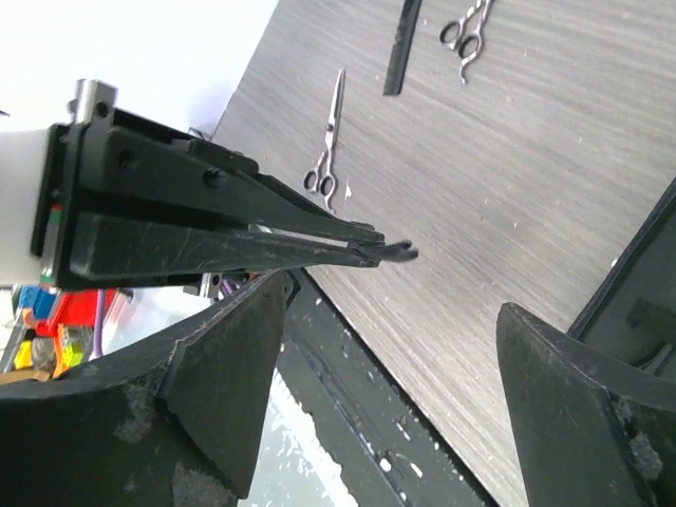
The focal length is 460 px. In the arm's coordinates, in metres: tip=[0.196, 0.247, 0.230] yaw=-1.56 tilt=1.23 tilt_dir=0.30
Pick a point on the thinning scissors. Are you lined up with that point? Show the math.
Thinning scissors: pixel (457, 39)
Where the gripper would land if lowered straight down: (588, 339)
Error right in the picture ≈ -0.087 m
Error up in the picture ≈ 0.280 m
Picture right, in the arm's axes = (cos(yaw), sin(yaw)) = (cos(-1.56), sin(-1.56)) = (0.011, -1.000)
Picture up, in the arm's axes = (-sin(yaw), cos(yaw)) = (1.000, 0.011)
Move = error right · picture right + error up · picture up = -0.087 · (0.011, -1.000) + 0.280 · (1.000, 0.011) = (0.279, 0.090) m
Target = tip + move = (0.196, 0.247) + (0.279, 0.090) = (0.475, 0.337) m
Length of the move = √(0.279² + 0.090²) = 0.293 m
Lined up (within 0.02 m)? 0.293 ≥ 0.02, so no
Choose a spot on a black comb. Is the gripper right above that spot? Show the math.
Black comb: pixel (405, 32)
Where the gripper would land if lowered straight down: (588, 339)
Error right in the picture ≈ -0.148 m
Error up in the picture ≈ 0.320 m
Picture right, in the arm's axes = (cos(yaw), sin(yaw)) = (cos(-1.56), sin(-1.56)) = (0.011, -1.000)
Picture up, in the arm's axes = (-sin(yaw), cos(yaw)) = (1.000, 0.011)
Move = error right · picture right + error up · picture up = -0.148 · (0.011, -1.000) + 0.320 · (1.000, 0.011) = (0.318, 0.152) m
Target = tip + move = (0.196, 0.247) + (0.318, 0.152) = (0.514, 0.399) m
Length of the move = √(0.318² + 0.152²) = 0.352 m
Lined up (within 0.02 m)? 0.352 ≥ 0.02, so no
